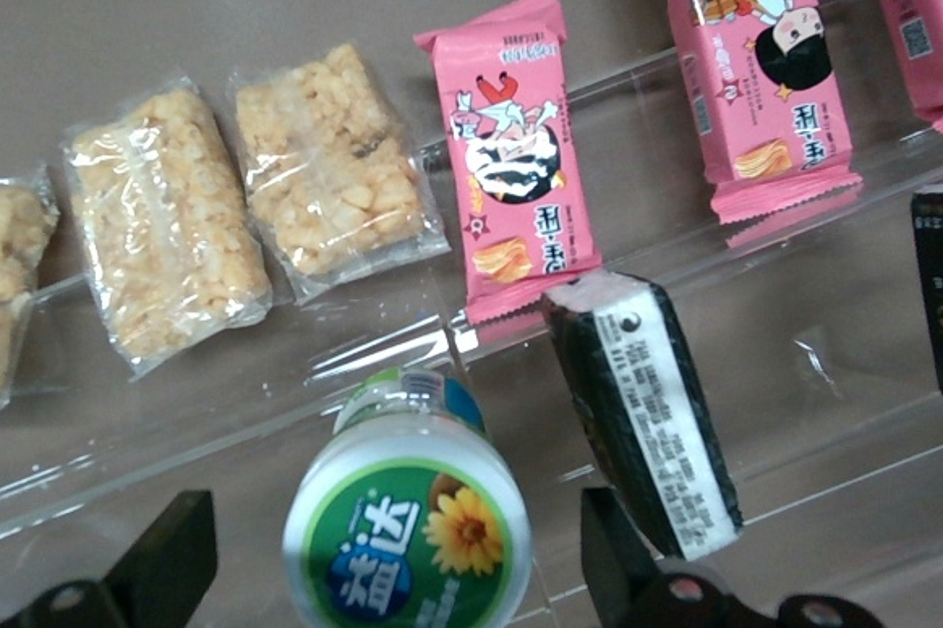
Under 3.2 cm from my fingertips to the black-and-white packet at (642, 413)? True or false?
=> false
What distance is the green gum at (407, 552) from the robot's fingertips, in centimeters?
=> 2.3 cm
